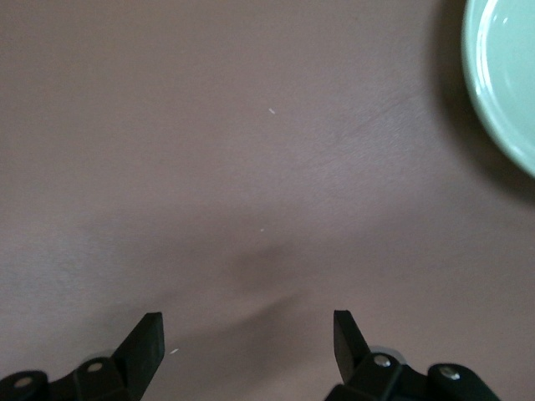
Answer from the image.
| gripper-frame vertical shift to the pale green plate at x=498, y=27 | 16 cm up |
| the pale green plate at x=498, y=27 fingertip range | 23 cm |
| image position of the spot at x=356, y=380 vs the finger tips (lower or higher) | lower |
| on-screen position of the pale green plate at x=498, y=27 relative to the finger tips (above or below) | above |
